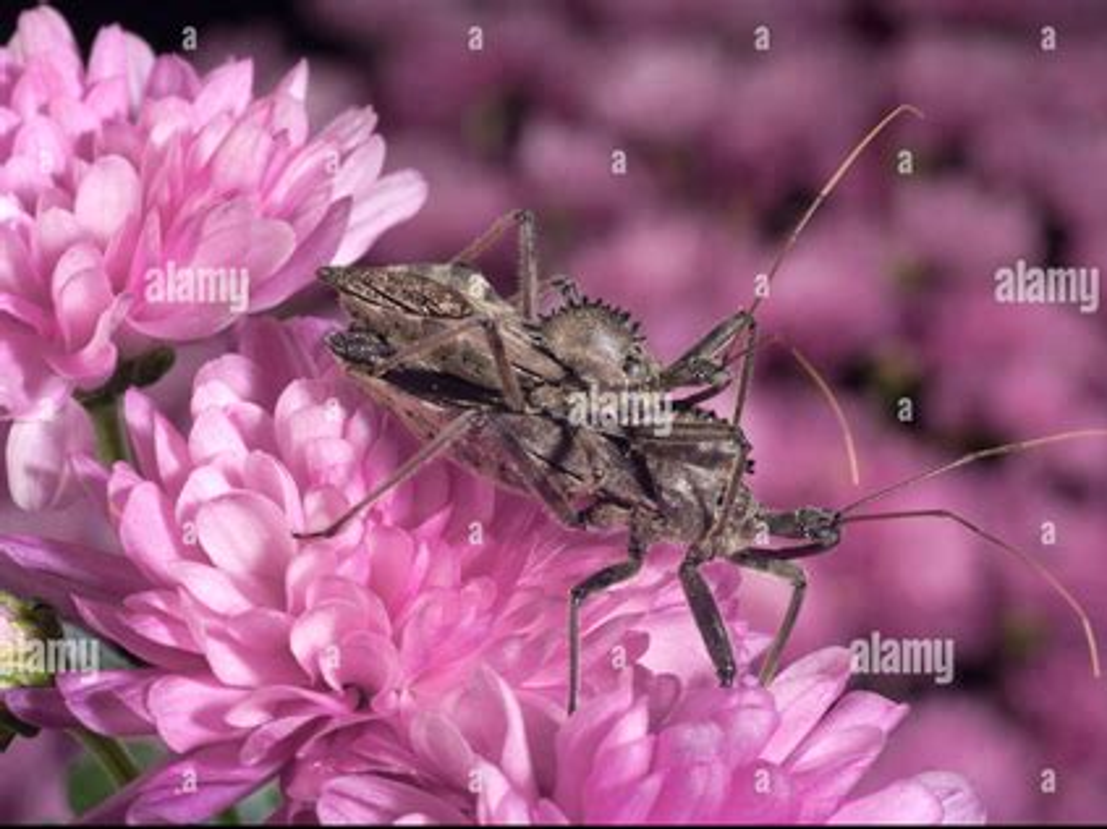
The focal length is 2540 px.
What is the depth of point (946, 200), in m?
0.231
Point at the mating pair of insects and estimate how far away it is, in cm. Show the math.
Pixel: (577, 466)
Endpoints: (325, 278), (1095, 647)
Apparent span = √((1095 − 325)² + (647 − 278)²) = 854 px
True span ≈ 5.3 cm
Distance = focal length × true span / apparent span = 2540 × 5.3 / 854 = 15.8 cm
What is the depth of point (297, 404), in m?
0.148
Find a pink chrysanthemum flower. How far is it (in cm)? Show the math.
Pixel: (658, 759)
Endpoints: (323, 785), (961, 780)
Apparent span = √((961 − 323)² + (785 − 780)²) = 638 px
True span ≈ 3.5 cm
Distance = focal length × true span / apparent span = 2540 × 3.5 / 638 = 13.9 cm
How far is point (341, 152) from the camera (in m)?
0.162
